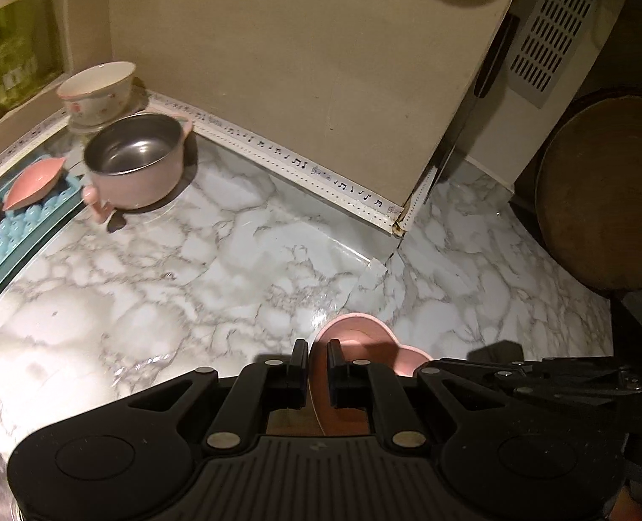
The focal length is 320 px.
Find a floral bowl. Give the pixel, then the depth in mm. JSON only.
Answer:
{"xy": [98, 89], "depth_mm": 266}

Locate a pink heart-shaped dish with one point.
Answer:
(362, 341)

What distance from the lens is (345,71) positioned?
244 millimetres

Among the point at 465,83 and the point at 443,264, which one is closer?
the point at 465,83

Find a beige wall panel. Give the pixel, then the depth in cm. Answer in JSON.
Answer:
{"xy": [299, 75], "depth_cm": 26.5}

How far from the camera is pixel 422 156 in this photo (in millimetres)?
268

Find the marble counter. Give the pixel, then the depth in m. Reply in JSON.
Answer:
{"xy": [194, 264], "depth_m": 0.315}

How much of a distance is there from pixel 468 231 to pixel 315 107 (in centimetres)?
30.1

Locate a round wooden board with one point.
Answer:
(599,193)

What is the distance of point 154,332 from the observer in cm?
26.5

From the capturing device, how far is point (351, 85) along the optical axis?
25.2cm

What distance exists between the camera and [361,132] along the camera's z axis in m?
0.282

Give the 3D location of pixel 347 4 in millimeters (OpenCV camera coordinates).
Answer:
(22, -209, 195)

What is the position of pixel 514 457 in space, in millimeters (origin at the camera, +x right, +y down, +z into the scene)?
(39, 39, 46)

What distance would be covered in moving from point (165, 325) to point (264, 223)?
0.163 meters

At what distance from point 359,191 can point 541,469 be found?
313mm

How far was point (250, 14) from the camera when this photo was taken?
232 millimetres

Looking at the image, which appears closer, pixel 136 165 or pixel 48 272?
pixel 48 272

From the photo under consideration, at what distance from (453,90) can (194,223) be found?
29.9 cm

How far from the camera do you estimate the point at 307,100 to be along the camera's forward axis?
28.2 centimetres

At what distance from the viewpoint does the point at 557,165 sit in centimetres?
36.9

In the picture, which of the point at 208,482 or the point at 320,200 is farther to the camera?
the point at 320,200

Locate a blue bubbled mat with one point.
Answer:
[20,230]
